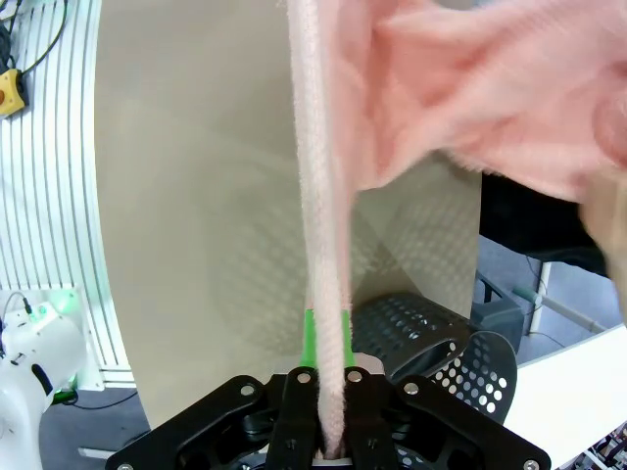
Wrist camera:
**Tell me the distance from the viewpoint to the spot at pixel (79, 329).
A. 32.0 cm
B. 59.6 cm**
B

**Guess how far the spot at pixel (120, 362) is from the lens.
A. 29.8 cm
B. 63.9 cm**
B

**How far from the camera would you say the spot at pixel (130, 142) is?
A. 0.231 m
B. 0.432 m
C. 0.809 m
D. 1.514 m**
B

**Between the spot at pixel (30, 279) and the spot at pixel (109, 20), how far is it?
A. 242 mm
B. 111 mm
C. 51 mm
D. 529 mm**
D

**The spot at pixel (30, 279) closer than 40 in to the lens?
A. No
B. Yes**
B

